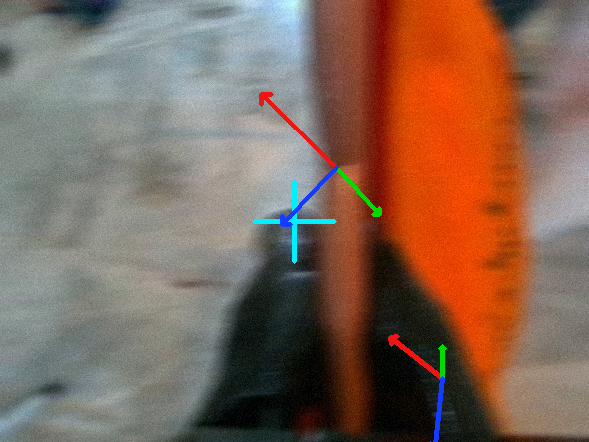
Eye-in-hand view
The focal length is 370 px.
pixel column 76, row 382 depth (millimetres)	783
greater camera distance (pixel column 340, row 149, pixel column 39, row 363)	pixel column 39, row 363
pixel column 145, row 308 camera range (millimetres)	815
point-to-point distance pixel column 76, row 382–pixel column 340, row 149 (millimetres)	930
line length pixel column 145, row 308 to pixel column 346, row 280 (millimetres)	845
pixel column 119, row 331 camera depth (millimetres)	806
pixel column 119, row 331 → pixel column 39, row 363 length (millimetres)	187
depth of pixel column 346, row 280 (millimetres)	62
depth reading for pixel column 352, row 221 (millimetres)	64
